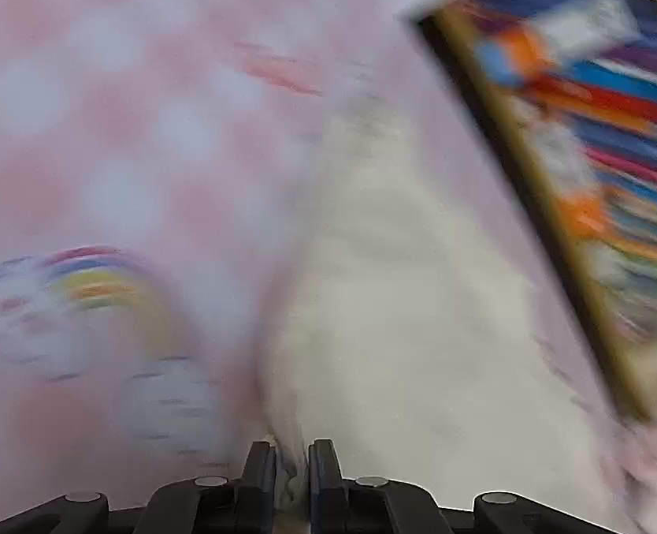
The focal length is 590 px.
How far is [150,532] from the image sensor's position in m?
0.081

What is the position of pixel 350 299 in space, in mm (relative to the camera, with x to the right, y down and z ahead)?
(11, 16, 286)

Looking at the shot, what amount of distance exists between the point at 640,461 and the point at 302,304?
2.125ft

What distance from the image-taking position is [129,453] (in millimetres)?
168

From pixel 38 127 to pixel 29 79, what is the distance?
20 mm

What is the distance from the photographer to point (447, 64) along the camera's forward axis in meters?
0.556

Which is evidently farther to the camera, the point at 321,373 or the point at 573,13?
the point at 573,13

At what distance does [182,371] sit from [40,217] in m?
0.071

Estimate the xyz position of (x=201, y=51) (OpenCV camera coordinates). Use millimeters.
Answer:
(-59, -103, 263)

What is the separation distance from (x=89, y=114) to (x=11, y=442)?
0.119m

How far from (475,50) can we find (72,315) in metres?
0.477

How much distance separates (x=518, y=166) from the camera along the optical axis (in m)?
0.600

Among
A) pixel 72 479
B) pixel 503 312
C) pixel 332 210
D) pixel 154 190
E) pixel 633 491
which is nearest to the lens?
pixel 72 479

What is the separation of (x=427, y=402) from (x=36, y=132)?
23.6 centimetres

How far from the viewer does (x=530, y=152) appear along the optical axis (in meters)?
0.575

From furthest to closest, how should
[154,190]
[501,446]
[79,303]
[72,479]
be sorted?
1. [501,446]
2. [154,190]
3. [79,303]
4. [72,479]

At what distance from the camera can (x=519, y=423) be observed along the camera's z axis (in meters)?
0.408

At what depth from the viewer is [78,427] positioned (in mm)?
158

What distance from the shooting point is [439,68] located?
21.51 inches

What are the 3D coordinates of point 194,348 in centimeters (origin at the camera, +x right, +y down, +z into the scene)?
(-4.7, 2.8, 20.3)

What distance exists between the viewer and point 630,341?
722 millimetres

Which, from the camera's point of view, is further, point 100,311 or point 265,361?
point 265,361
